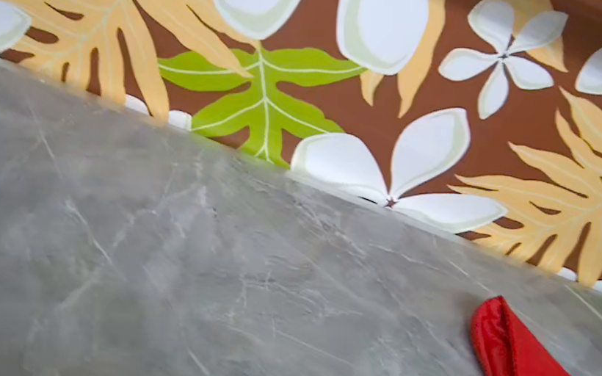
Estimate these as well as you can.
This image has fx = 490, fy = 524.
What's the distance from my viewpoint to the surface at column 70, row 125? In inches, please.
~16.0 in

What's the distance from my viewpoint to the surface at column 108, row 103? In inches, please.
~18.0 in

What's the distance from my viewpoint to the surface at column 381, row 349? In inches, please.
~14.5 in

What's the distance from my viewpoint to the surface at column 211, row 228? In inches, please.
~15.2 in

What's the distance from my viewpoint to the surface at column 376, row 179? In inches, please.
~20.9 in

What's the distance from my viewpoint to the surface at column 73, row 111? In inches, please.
~16.6 in

